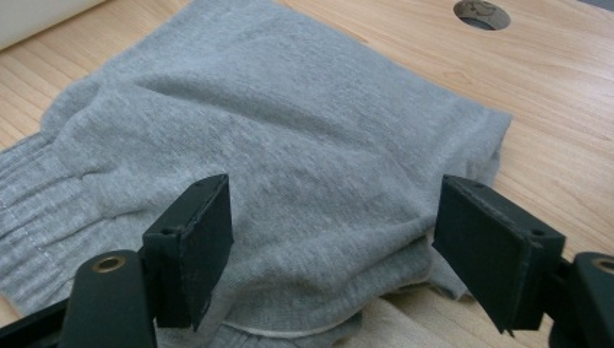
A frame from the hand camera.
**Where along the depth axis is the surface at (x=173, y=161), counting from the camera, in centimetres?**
12.0 centimetres.

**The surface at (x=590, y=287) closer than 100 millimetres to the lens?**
Yes.

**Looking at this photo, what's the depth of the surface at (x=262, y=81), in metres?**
0.150 metres.

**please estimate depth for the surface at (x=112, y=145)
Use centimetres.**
12.2 centimetres.

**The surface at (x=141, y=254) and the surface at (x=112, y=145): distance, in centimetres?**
7.7 centimetres.

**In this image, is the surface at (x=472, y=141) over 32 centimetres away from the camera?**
No.

